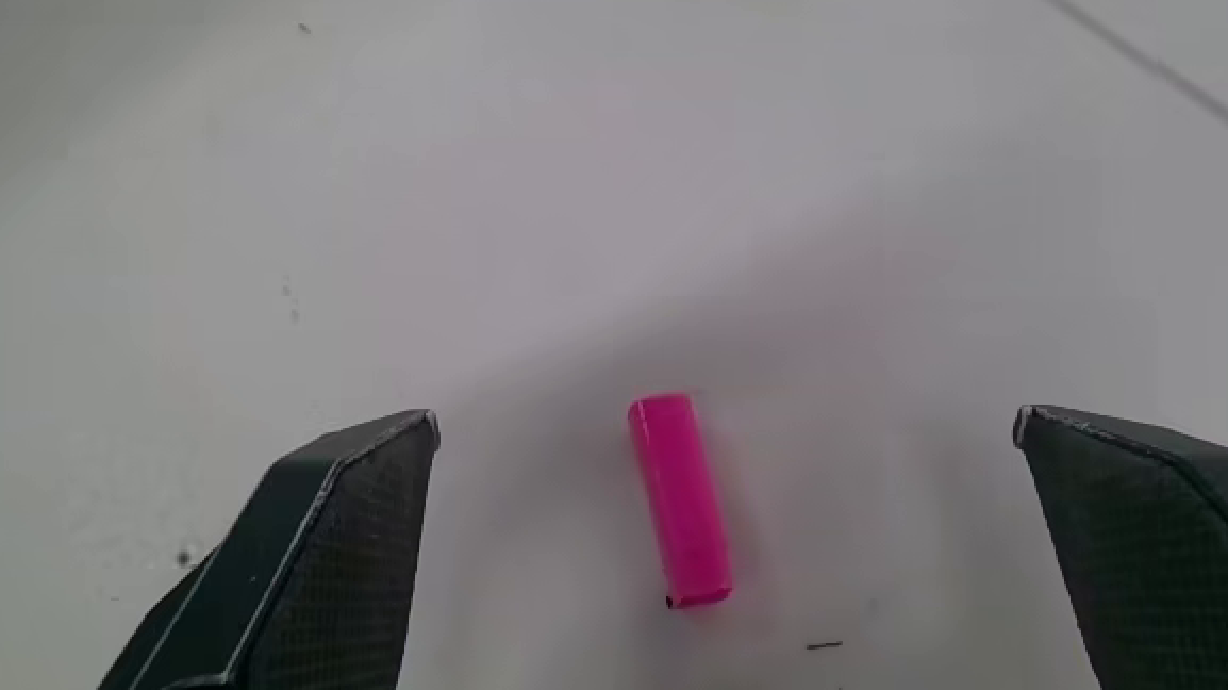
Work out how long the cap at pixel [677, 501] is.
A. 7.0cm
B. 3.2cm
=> B.
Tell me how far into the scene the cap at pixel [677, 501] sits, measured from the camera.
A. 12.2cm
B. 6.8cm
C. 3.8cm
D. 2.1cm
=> A.
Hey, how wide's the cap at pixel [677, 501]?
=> 1.0cm.
